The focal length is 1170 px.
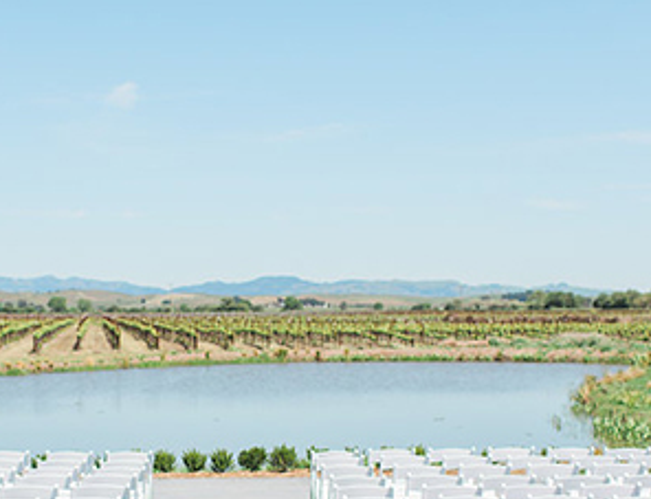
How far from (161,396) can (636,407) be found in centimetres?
2016

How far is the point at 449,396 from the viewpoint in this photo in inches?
1990

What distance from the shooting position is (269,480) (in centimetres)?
2003

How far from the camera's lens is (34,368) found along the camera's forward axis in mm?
63894

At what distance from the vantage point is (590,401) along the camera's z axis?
44.7m

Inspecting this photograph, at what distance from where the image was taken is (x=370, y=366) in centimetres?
7168

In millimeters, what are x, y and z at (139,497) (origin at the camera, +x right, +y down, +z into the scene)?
(-2072, 2776, 12746)

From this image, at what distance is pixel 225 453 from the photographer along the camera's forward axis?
71.9ft

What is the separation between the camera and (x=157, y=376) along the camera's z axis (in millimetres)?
61625

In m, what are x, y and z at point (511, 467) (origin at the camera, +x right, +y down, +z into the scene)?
(2.18, 2.58, 13.83)

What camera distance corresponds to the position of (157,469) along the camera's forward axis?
70.7ft

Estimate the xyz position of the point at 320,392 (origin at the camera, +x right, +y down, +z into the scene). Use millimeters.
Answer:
(-263, 6473, 52479)

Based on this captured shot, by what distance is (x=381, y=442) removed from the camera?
3246cm

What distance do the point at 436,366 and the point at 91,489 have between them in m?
62.4
